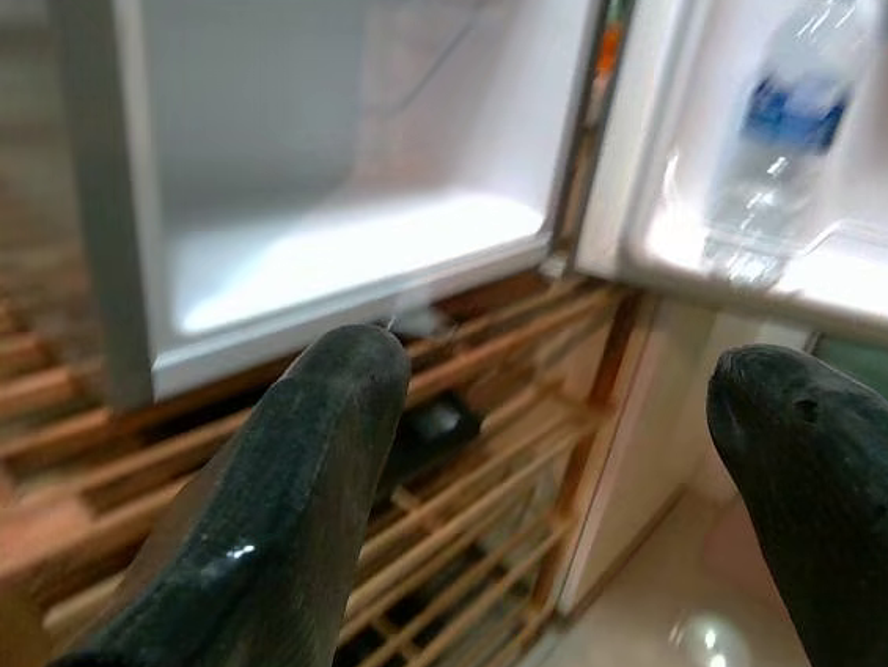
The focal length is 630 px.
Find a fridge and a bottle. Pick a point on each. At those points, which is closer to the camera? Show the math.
Fridge: at (371, 98), depth ~ 62.0 cm
Bottle: at (759, 205), depth ~ 46.3 cm
Compare the depths: 46.3 < 62.0
Answer: bottle
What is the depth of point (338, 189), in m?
0.59
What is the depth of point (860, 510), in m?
0.06
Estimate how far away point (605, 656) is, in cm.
93.5
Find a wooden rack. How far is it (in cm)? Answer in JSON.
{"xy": [88, 519], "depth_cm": 26.8}
